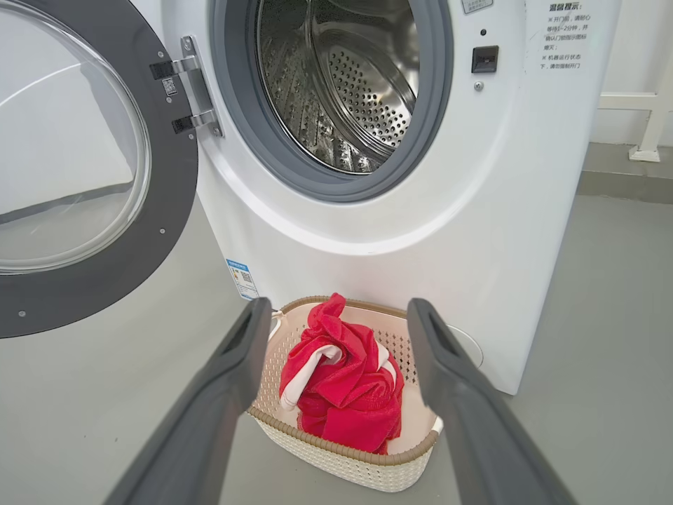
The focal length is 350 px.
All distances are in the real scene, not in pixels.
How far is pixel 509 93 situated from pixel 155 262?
0.517 meters

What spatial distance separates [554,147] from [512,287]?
16.5cm

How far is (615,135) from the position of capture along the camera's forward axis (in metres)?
0.978

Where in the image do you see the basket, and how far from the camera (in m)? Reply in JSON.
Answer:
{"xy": [336, 456], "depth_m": 0.381}

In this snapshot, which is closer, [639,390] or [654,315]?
[639,390]

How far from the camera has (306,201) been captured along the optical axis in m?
0.531

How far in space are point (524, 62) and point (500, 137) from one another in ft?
0.221

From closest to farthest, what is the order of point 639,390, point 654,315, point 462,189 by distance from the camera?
point 462,189 → point 639,390 → point 654,315

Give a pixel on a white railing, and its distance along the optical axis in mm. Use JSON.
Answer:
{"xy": [651, 105], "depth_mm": 865}

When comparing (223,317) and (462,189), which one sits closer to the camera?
(462,189)

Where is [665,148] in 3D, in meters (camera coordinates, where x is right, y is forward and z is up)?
(0.911, 0.954, 0.289)

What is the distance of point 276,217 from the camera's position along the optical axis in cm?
57.6

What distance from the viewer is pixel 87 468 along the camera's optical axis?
51.6 centimetres

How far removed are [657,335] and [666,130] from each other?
29.32 inches

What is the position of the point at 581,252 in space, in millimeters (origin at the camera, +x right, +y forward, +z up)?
(537, 771, -1)

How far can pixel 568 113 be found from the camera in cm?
28.7

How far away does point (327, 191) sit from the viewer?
0.495 metres

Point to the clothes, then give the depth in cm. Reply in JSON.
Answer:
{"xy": [343, 378], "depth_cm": 42.8}

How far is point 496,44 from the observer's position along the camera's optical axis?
11.81 inches

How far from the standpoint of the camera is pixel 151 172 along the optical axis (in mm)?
483
